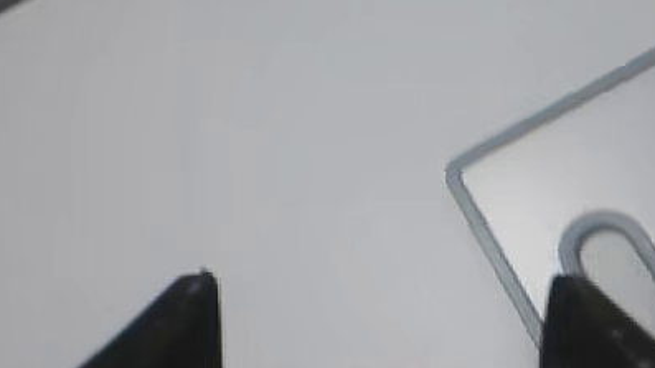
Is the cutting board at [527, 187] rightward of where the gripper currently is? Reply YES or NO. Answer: YES
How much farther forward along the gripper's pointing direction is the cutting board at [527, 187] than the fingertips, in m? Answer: 0.257 m
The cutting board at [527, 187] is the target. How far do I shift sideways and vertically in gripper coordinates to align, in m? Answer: right 0.075 m; down 0.096 m
